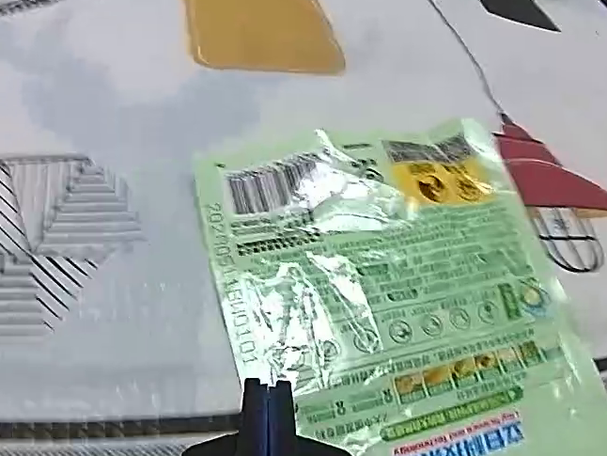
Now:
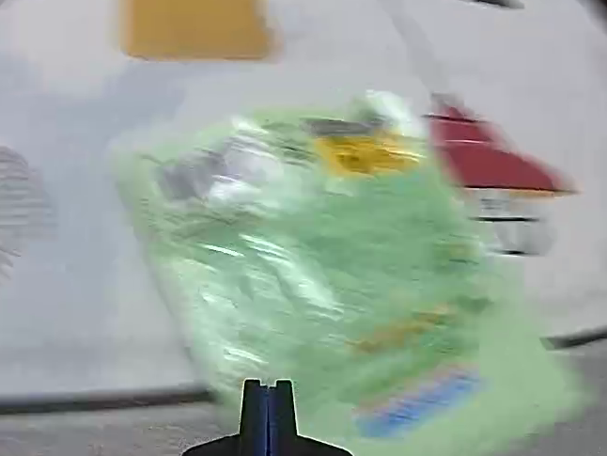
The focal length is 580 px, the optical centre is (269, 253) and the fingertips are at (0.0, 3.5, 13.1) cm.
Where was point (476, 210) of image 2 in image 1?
[536, 233]
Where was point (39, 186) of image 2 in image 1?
[118, 196]
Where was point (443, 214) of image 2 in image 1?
[507, 238]
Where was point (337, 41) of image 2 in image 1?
[400, 57]
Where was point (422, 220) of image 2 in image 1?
[490, 244]
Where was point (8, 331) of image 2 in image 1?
[91, 347]
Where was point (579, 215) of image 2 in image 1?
out of view
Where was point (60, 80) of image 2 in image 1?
[131, 86]
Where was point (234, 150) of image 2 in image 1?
[308, 166]
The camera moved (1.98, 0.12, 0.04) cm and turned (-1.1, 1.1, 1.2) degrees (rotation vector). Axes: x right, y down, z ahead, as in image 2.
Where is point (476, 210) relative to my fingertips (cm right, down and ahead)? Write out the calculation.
Same point in image 1: (536, 233)
Lens distortion: too large to triangulate
Estimated depth ~ 19.0 cm
Right of the camera ~ 7.1 cm
Down from the camera ~ -1.5 cm
From the fingertips = (right, down, depth) - fingertips = (7.1, -1.5, 19.0) - (0.0, 3.5, 13.1) = (7.1, -5.0, 5.9) cm
Between the fingers? no
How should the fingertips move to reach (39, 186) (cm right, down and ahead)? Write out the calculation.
Same point in image 1: (118, 196)
Lens distortion: too large to triangulate
Estimated depth ~ 15.6 cm
Right of the camera ~ -6.6 cm
Down from the camera ~ -1.9 cm
From the fingertips = (right, down, depth) - fingertips = (-6.6, -1.9, 15.6) - (0.0, 3.5, 13.1) = (-6.6, -5.4, 2.5) cm
Between the fingers? no
